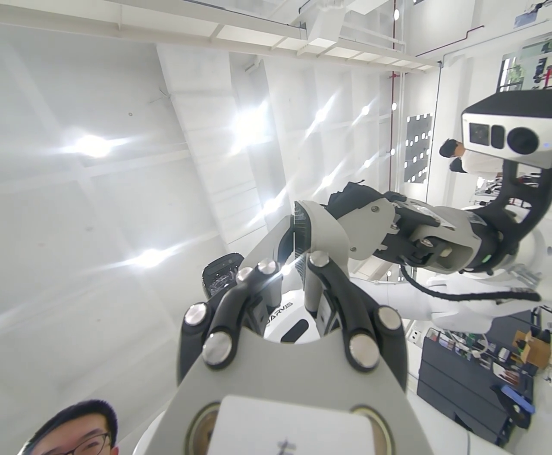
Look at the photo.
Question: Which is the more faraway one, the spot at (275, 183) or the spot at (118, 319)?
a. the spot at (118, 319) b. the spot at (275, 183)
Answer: b.

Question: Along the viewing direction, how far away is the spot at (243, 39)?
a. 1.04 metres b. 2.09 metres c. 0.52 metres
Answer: b.

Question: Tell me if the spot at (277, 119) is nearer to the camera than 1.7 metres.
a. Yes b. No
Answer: b.

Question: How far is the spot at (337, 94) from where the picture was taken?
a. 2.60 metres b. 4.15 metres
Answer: b.

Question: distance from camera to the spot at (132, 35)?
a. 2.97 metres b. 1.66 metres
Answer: b.

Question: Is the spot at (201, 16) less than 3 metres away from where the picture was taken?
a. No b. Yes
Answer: b.

